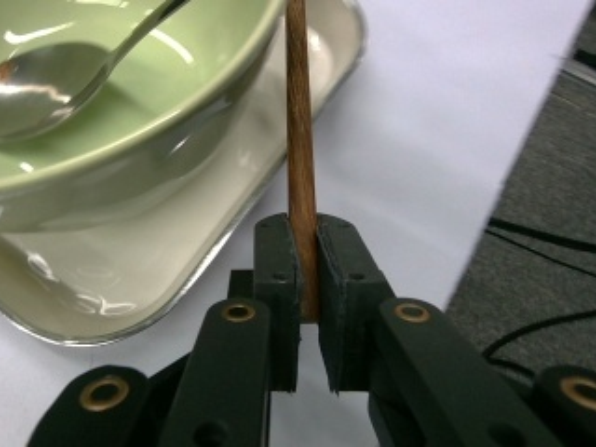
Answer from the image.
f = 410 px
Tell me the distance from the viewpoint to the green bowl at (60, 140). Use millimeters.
About 122mm.
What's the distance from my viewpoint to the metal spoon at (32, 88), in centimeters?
Roughly 11.8cm.
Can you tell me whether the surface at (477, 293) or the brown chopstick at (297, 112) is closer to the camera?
Pretty sure it's the brown chopstick at (297, 112).
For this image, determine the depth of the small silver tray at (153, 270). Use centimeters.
About 12.1cm.
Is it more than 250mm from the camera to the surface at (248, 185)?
No
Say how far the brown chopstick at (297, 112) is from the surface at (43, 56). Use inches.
That's roughly 3.4in.
